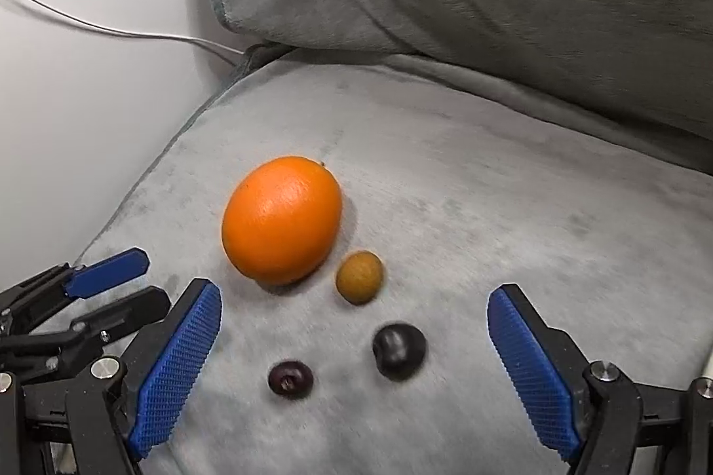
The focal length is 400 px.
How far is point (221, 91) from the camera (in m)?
0.392
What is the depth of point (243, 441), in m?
0.179
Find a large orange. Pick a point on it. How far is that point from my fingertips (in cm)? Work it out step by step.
Where the fingertips would meet: at (354, 290), depth: about 12.9 cm
Large orange: at (281, 219), depth: about 20.3 cm
Ahead = object depth - fingertip depth = 20.3 - 12.9 = 7.4 cm
Right of the fingertips: about -3.6 cm
Down from the fingertips: about -1.6 cm
Distance = sqrt(ahead^2 + right^2 + down^2) = sqrt(7.4^2 + (-3.6)^2 + (-1.6)^2) = 8.4 cm
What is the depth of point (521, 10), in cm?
18.6
